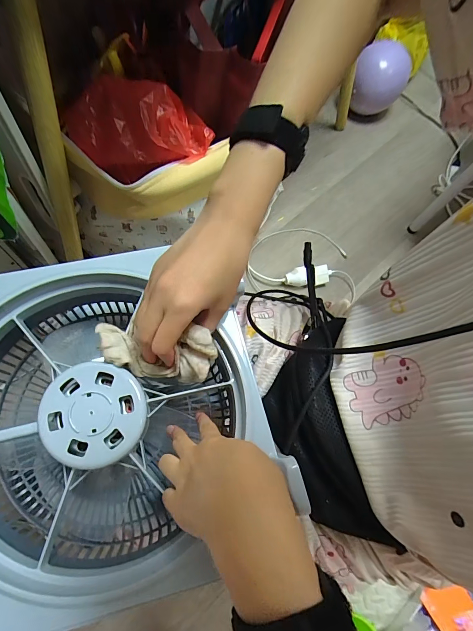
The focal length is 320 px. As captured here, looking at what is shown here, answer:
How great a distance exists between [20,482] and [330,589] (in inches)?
13.04

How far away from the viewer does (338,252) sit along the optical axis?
1054 millimetres

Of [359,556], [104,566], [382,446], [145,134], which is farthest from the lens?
[145,134]

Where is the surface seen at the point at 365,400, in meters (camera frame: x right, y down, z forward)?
(0.130, 0.090, 0.336)

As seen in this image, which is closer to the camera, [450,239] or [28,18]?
[450,239]

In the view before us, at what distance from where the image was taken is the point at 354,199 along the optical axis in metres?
1.16

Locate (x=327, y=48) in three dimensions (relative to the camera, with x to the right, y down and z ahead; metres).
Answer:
(0.065, -0.195, 0.263)

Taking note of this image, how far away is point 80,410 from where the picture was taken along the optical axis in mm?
265

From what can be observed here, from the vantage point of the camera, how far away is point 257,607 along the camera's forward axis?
146mm

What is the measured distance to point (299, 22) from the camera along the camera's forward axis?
0.869 ft

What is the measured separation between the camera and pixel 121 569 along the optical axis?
9.65 inches

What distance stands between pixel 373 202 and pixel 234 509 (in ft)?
3.86

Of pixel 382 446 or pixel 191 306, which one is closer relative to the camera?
pixel 191 306

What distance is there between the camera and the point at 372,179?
3.951 feet

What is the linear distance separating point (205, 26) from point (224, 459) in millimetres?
701

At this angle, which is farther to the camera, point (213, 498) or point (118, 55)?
point (118, 55)

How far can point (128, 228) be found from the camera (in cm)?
69.8

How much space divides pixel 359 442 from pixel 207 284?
22.4 centimetres

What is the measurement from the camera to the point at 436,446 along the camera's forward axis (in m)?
0.27

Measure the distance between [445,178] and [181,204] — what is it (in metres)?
1.04

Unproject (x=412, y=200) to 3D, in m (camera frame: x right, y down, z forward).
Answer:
(0.582, -0.377, 1.185)

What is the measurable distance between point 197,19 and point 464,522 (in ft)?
2.48

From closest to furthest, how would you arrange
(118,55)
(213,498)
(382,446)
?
(213,498), (382,446), (118,55)
